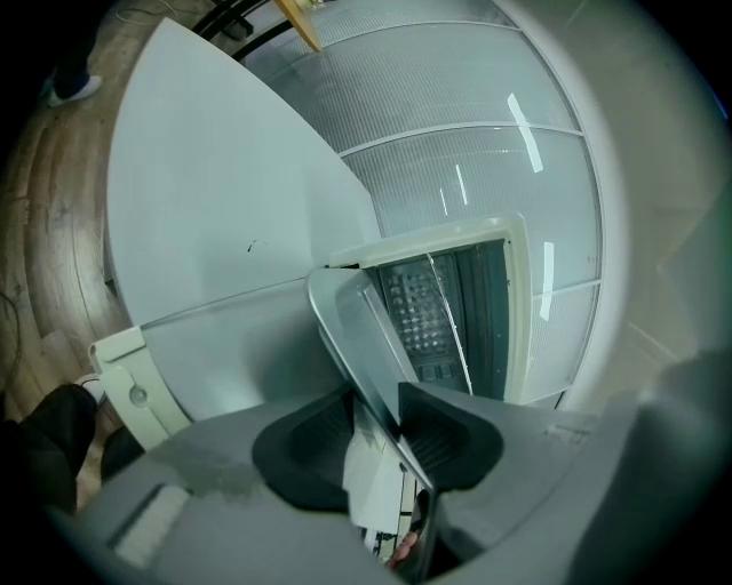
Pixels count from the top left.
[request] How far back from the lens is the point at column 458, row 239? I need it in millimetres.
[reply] about 177 mm
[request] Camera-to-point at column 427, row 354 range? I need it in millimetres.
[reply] about 470 mm
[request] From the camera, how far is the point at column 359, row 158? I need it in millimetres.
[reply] about 830 mm
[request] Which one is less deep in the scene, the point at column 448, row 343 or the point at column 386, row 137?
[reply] the point at column 448, row 343
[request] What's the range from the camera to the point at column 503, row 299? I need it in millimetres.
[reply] about 205 mm
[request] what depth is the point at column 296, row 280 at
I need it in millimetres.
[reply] about 180 mm
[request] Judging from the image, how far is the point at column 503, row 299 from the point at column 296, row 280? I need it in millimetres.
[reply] about 268 mm
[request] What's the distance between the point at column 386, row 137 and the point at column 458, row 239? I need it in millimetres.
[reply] about 1005 mm
